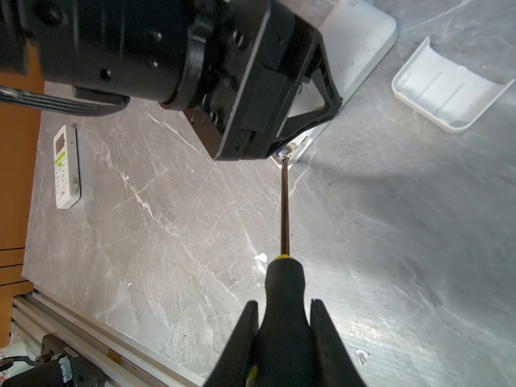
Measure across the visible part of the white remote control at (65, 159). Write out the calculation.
True size ≈ 14.6 cm
Edges: (64, 125), (68, 208)
Size in the image = √((68 − 64)² + (208 − 125)²) = 83 px
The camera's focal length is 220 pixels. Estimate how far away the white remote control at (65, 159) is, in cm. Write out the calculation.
Depth = focal length × true size ÷ size in the image = 220 × 14.6 ÷ 83 = 38.7 cm
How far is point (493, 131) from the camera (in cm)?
13.1
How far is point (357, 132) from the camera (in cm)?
16.9
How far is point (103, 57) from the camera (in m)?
0.074
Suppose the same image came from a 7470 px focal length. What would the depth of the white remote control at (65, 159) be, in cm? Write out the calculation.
Depth = focal length × true size ÷ size in the image = 7470 × 14.6 ÷ 83 = 1314.0 cm
